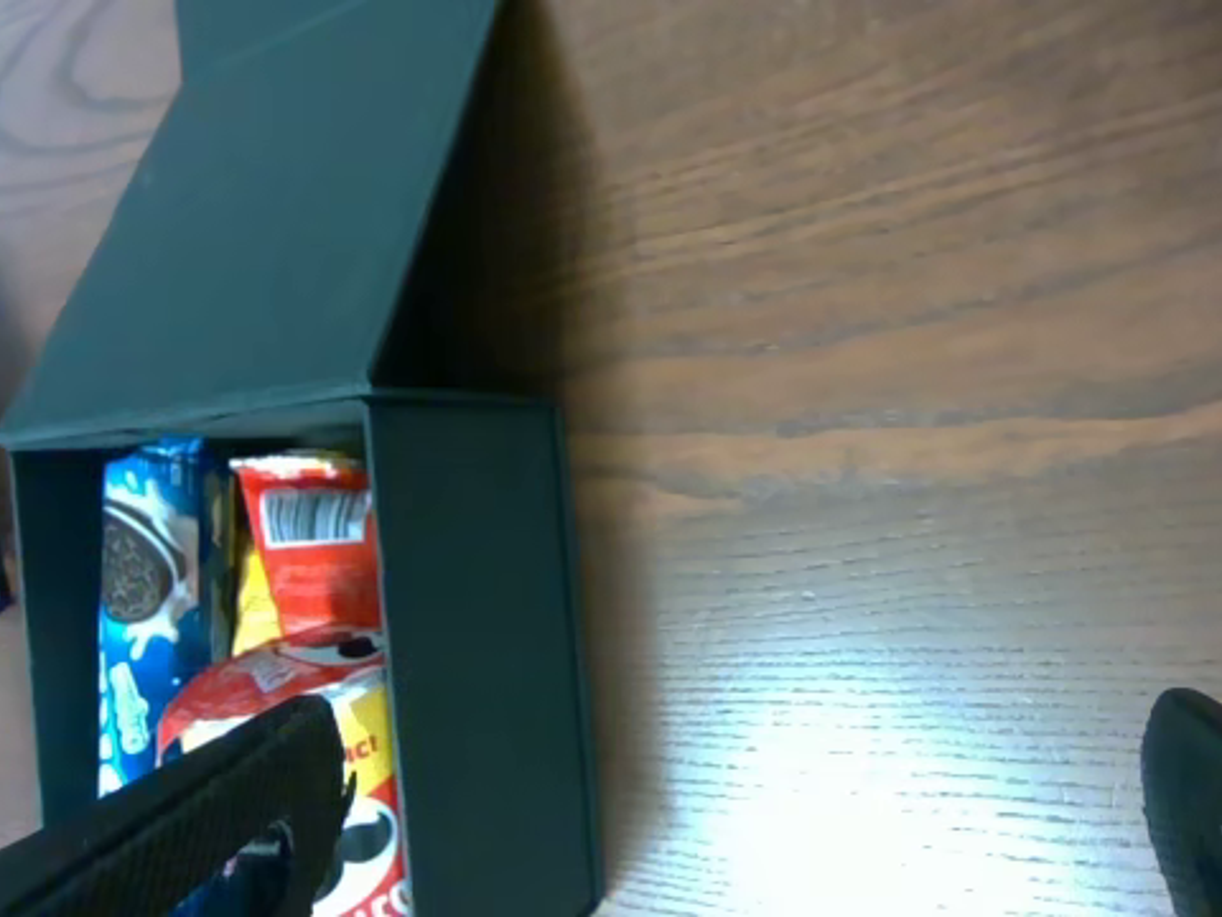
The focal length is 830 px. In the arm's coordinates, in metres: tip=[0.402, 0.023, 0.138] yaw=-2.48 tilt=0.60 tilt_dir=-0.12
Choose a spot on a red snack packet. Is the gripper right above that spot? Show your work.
Red snack packet: pixel (306, 492)
Where the gripper would land: (969, 571)
Offset right in the image ≈ -0.214 m
Offset up in the image ≈ 0.017 m
Image right, in the arm's axes = (cos(yaw), sin(yaw)) = (cos(-2.48), sin(-2.48)) = (-0.789, -0.614)
Image up, in the arm's axes = (-sin(yaw), cos(yaw)) = (0.614, -0.789)
Move = offset right * image right + offset up * image up = -0.214 * (-0.789, -0.614) + 0.017 * (0.614, -0.789) = (0.179, 0.118) m
Goal = tip + move = (0.402, 0.023) + (0.179, 0.118) = (0.581, 0.141) m
Distance to move = sqrt(0.179^2 + 0.118^2) = 0.214 m
Lined up (within 0.02 m)? 0.214 >= 0.02, so no
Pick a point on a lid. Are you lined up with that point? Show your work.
Lid: pixel (225, 317)
Where the gripper would land: (969, 571)
Offset right in the image ≈ -0.224 m
Offset up in the image ≈ 0.075 m
Image right, in the arm's axes = (cos(yaw), sin(yaw)) = (cos(-2.48), sin(-2.48)) = (-0.789, -0.614)
Image up, in the arm's axes = (-sin(yaw), cos(yaw)) = (0.614, -0.789)
Move = offset right * image right + offset up * image up = -0.224 * (-0.789, -0.614) + 0.075 * (0.614, -0.789) = (0.223, 0.078) m
Goal = tip + move = (0.402, 0.023) + (0.223, 0.078) = (0.625, 0.101) m
Distance to move = sqrt(0.223^2 + 0.078^2) = 0.236 m
Lined up (within 0.02 m)? 0.236 >= 0.02, so no
